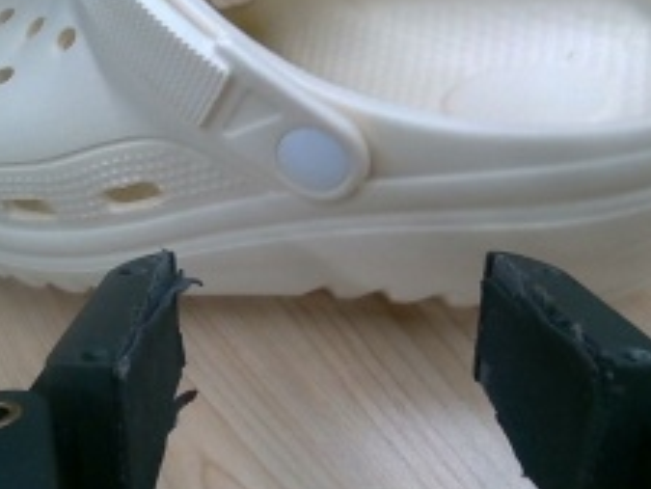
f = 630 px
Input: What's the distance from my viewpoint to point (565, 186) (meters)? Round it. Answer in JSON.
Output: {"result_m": 0.14}
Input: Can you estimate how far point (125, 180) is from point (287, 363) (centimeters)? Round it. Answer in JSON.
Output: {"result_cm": 7}
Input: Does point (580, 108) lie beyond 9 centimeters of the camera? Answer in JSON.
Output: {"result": true}
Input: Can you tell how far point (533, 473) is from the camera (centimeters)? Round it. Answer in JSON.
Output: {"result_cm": 9}
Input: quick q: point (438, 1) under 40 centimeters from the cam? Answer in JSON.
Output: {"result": true}
